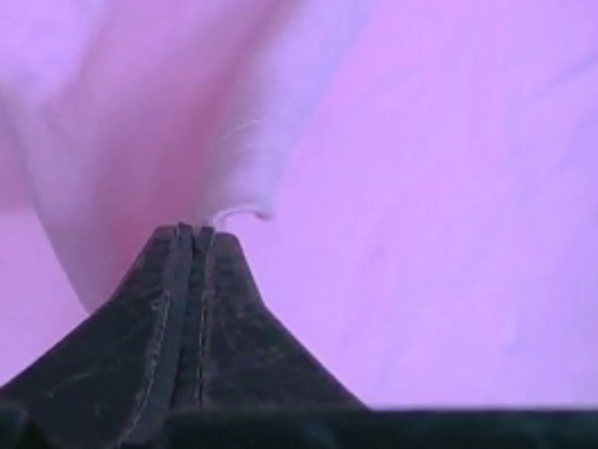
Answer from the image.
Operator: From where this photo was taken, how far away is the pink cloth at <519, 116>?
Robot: 0.379 m, roughly.
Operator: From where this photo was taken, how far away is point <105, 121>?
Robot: 0.273 m, roughly.
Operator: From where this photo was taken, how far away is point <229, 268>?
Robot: 0.122 m, roughly.
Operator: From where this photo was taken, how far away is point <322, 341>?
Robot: 0.345 m, roughly.
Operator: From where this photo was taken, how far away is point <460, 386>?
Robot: 0.381 m, roughly.
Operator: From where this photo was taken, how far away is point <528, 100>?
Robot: 0.381 m, roughly.
